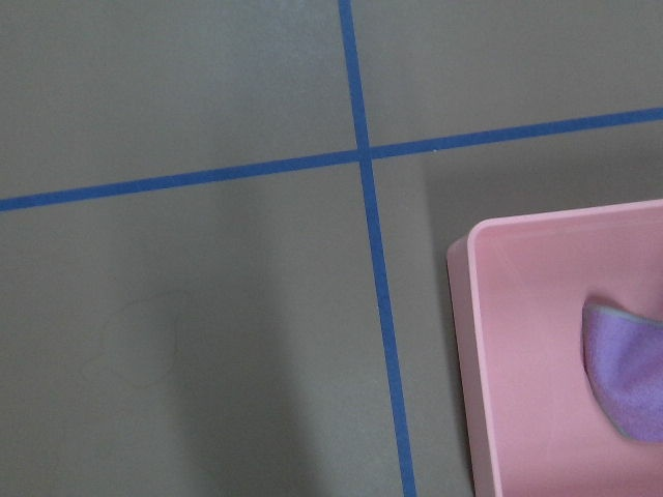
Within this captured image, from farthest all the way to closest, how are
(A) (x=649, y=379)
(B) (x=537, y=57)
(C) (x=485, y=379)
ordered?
(B) (x=537, y=57), (A) (x=649, y=379), (C) (x=485, y=379)

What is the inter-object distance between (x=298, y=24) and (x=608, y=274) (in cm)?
32.2

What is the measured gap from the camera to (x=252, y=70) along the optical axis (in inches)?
15.51

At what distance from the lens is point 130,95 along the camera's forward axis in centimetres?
39.5

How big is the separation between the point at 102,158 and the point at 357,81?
0.721ft

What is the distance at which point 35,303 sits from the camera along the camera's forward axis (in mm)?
392

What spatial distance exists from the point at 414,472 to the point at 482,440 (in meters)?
0.097

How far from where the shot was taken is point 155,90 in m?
0.395

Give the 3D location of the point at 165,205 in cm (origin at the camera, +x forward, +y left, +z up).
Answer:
(39.2, 13.7, 3.4)

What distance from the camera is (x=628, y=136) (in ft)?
1.266

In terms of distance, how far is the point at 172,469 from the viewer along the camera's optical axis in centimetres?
38.4

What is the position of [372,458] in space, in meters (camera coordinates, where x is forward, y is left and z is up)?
(0.382, -0.032, -0.168)

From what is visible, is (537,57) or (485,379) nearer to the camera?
(485,379)

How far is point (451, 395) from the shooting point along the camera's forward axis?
1.254 feet

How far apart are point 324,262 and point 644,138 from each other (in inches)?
10.92

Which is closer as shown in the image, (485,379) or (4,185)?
(485,379)

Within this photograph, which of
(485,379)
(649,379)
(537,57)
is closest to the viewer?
(485,379)

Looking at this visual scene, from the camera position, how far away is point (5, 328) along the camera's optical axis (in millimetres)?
391

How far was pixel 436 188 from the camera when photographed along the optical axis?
38.8 cm

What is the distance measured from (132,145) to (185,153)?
0.045 metres

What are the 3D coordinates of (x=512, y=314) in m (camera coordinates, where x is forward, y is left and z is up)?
(0.382, -0.143, -0.054)

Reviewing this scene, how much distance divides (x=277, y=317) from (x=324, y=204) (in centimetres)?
9.9
